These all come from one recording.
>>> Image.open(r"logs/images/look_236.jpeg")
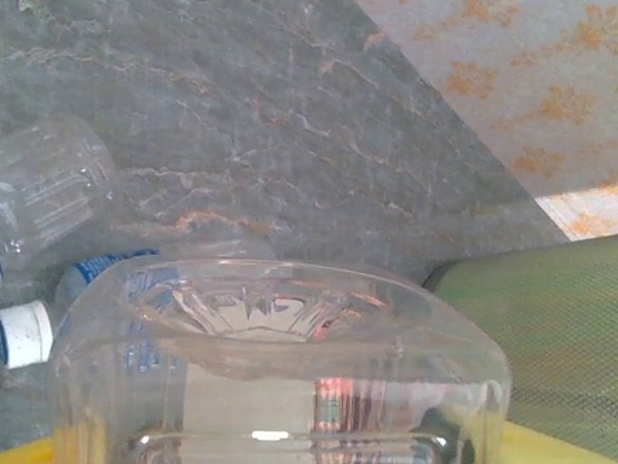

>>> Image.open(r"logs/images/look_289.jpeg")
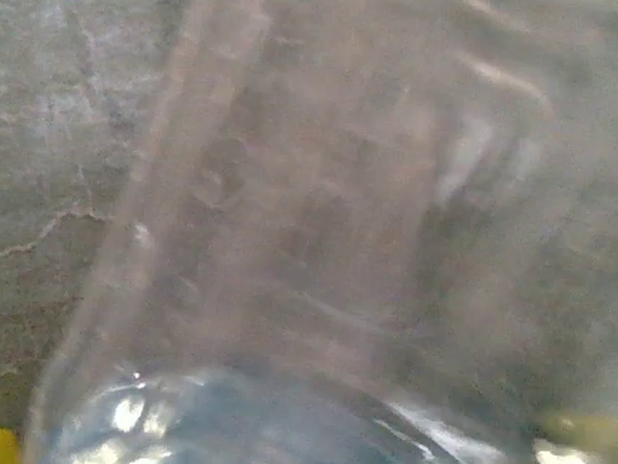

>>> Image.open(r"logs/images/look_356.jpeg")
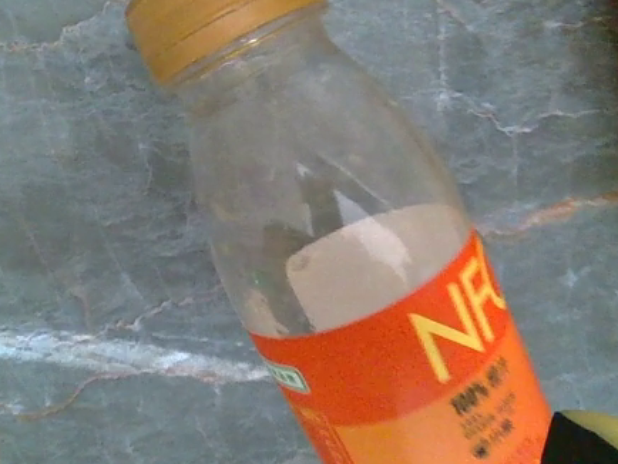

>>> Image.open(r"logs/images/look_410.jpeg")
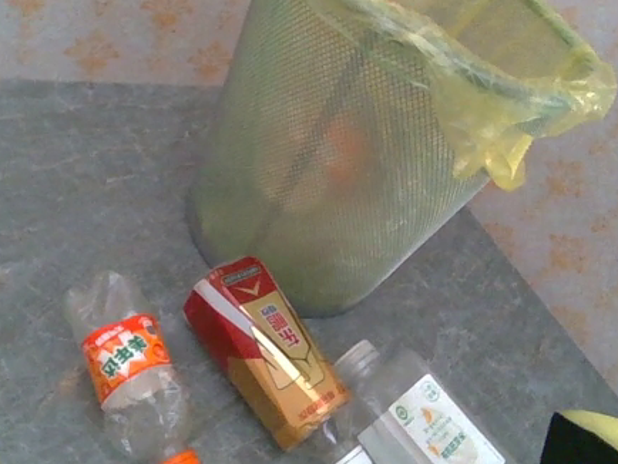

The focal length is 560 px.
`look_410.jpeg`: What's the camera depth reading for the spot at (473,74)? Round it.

Maybe 31 cm.

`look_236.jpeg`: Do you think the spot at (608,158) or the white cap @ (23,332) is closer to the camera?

The white cap @ (23,332) is nearer.

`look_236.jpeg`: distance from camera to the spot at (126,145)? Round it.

Close to 35 cm.

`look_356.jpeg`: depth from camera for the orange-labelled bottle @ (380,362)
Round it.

Estimated at 11 cm.

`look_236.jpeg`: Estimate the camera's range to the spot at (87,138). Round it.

Roughly 27 cm.

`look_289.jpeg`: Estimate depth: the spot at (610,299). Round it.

9 cm.

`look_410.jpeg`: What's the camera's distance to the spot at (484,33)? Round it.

Looks like 51 cm.

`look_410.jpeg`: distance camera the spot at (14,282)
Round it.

That's 41 cm.

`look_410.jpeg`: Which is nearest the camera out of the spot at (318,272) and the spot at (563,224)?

the spot at (318,272)

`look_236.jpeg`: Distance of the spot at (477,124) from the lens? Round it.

About 63 cm from the camera.

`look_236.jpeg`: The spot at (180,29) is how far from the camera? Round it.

The camera is 39 cm from the spot at (180,29).

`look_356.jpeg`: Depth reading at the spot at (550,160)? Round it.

I'd say 18 cm.

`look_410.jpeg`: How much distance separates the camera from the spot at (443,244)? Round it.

It's about 70 cm away.

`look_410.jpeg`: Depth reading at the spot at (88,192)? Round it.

Maybe 50 cm.

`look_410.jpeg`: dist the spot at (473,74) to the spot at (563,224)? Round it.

The distance is about 49 cm.

